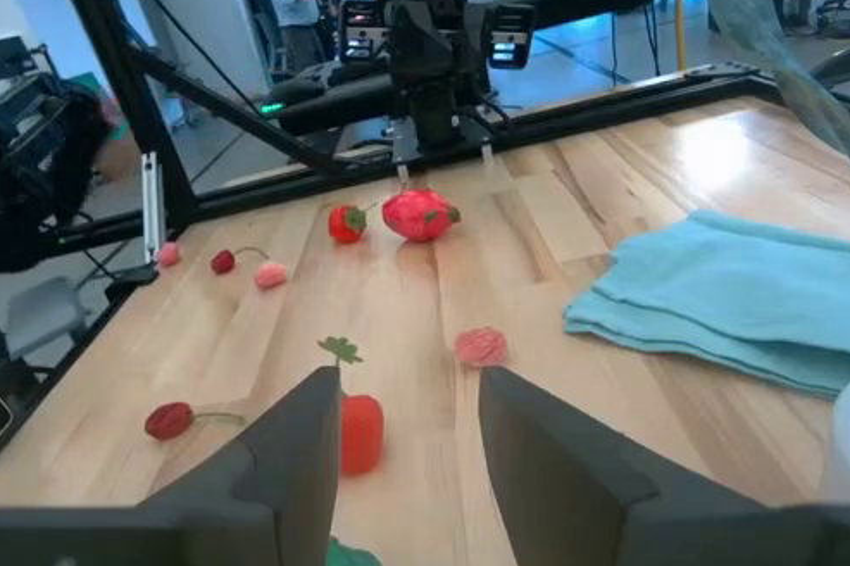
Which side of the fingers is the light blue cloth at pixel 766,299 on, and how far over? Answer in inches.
Right 8.7 in
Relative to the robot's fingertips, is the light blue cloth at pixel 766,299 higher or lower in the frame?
Higher
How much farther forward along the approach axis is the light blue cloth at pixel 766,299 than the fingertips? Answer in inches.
7.9 in
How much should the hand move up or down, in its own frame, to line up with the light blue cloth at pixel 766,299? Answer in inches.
Down 2.5 in
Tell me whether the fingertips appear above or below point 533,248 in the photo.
Below
